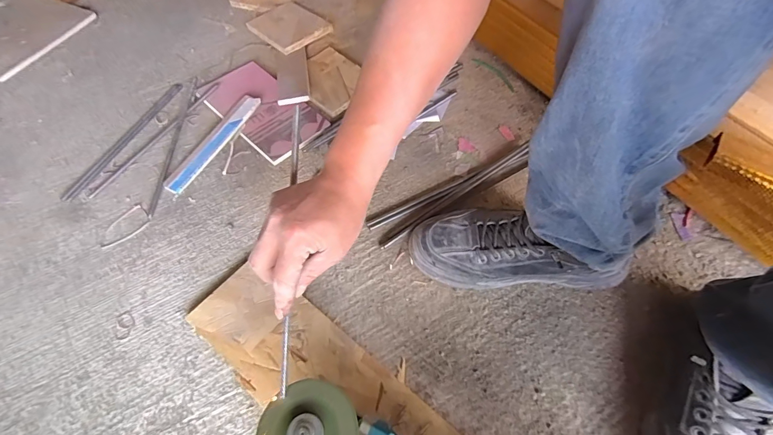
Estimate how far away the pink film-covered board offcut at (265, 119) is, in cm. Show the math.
Endpoints: (225, 74), (305, 146)
True span ≈ 17.8 cm
Span in the image = √((305 − 225)² + (146 − 74)²) = 108 px
Focal length ≈ 370 px
Distance from the camera = focal length × true span / span in the image = 370 × 17.8 / 108 = 61.0 cm
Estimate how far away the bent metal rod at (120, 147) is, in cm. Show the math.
Endpoints: (181, 83), (64, 201)
True span ≈ 26.7 cm
Span in the image = √((181 − 64)² + (201 − 83)²) = 166 px
Distance from the camera = focal length × true span / span in the image = 370 × 26.7 / 166 = 59.5 cm
